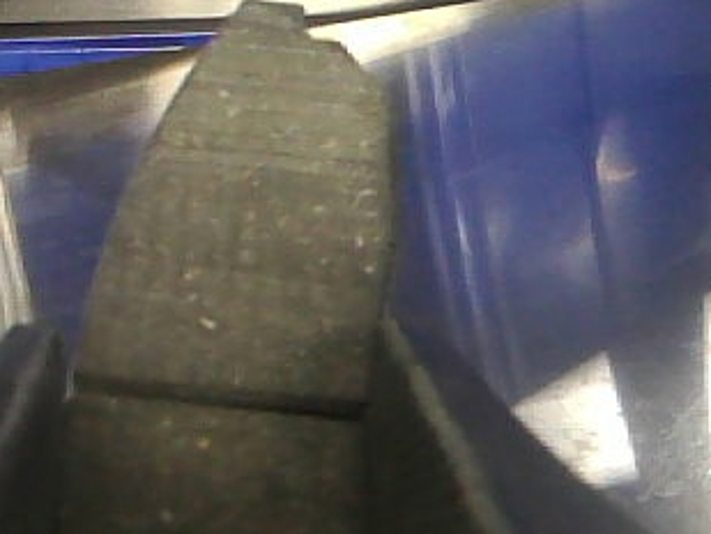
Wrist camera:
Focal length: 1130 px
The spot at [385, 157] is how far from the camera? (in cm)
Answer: Around 12.9 cm.
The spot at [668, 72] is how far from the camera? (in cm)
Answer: Around 62.6 cm.
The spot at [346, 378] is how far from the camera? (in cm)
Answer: Around 12.4 cm.
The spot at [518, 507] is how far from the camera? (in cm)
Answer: Around 8.7 cm.
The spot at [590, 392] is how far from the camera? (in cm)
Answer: Around 43.9 cm.
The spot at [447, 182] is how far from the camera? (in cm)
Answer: Around 54.3 cm.
